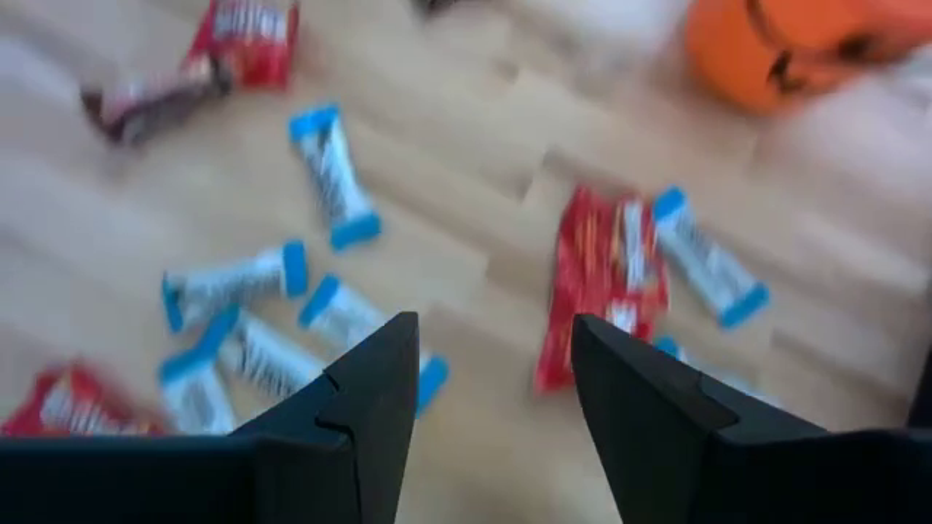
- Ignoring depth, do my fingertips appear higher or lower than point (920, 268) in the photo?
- Lower.
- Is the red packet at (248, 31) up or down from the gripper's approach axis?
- Up.
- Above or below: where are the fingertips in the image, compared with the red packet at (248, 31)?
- Below.
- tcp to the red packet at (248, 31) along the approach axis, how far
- 25.3 cm.
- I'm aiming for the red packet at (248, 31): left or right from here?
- Left.
